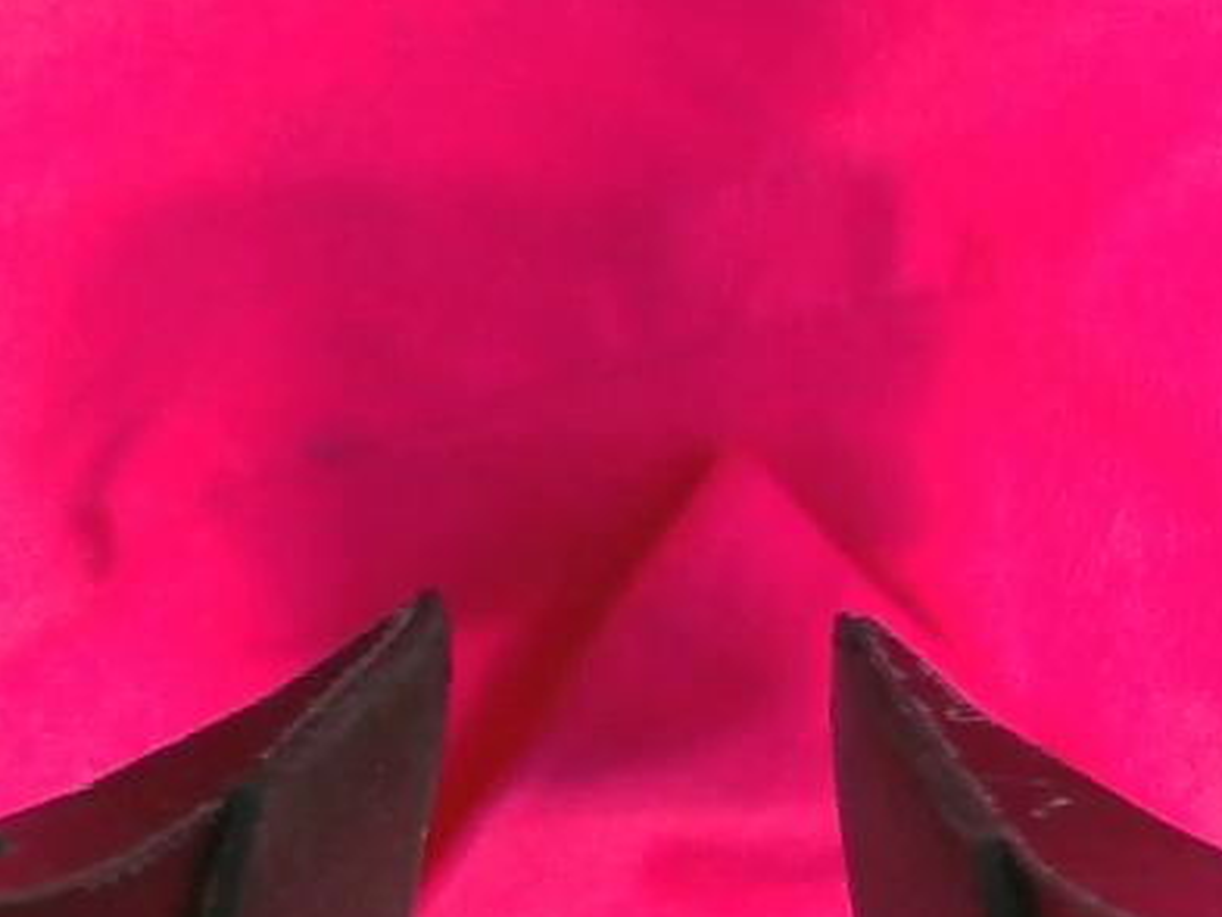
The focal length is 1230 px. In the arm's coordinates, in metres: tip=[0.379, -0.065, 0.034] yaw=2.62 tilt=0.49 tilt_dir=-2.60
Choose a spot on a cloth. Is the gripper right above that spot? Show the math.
Cloth: pixel (1089, 235)
Going straight down, the gripper lands at: (612, 565)
Error right in the picture ≈ 0.062 m
Error up in the picture ≈ 0.043 m
Picture right, in the arm's axes = (cos(yaw), sin(yaw)) = (cos(2.62), sin(2.62)) = (-0.867, 0.498)
Picture up, in the arm's axes = (-sin(yaw), cos(yaw)) = (-0.498, -0.867)
Move = error right · picture right + error up · picture up = 0.062 · (-0.867, 0.498) + 0.043 · (-0.498, -0.867) = (-0.075, -0.006) m
New position = tip + move = (0.379, -0.065) + (-0.075, -0.006) = (0.304, -0.071) m
Length of the move = √((-0.075)² + (-0.006)²) = 0.075 m
Lined up (within 0.02 m)? 0.075 ≥ 0.02, so no
